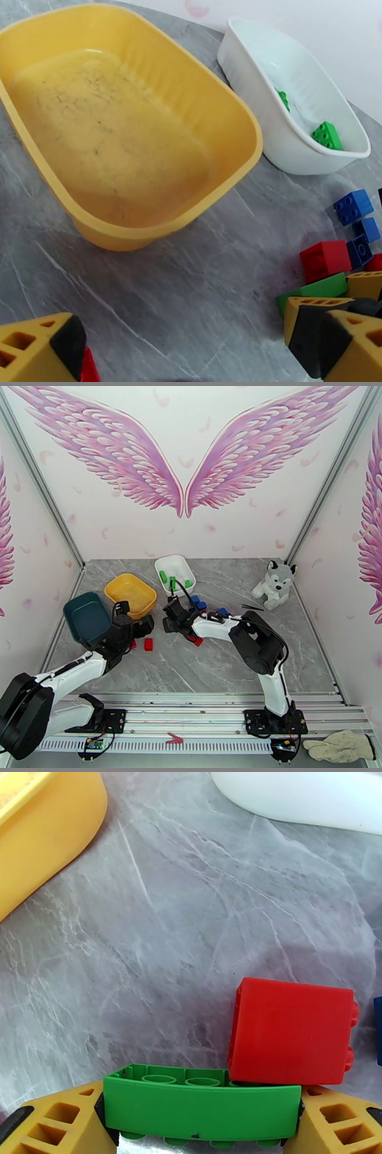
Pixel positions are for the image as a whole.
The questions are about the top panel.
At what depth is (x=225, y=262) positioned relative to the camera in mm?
216

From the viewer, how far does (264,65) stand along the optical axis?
1.311 ft

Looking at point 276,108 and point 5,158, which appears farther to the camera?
point 276,108

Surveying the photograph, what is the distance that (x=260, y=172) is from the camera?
0.281 m

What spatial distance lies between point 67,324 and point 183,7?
46.8cm

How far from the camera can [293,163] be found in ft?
0.877

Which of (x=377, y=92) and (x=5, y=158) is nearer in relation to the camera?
(x=5, y=158)

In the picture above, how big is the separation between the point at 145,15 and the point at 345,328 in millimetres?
460

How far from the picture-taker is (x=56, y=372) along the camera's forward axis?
0.216ft

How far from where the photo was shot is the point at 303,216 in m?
0.274

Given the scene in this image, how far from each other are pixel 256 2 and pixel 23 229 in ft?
1.485

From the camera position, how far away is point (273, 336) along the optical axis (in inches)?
7.75

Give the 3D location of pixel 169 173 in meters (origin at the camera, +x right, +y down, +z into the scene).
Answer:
(-0.019, -0.015, 0.233)

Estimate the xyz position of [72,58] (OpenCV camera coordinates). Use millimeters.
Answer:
(-133, -147, 256)

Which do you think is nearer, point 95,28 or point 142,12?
point 95,28

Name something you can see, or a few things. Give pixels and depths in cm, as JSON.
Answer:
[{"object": "empty yellow dish", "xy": [112, 135], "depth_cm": 23.0}]

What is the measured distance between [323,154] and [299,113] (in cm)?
15.4

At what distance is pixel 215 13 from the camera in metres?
0.390
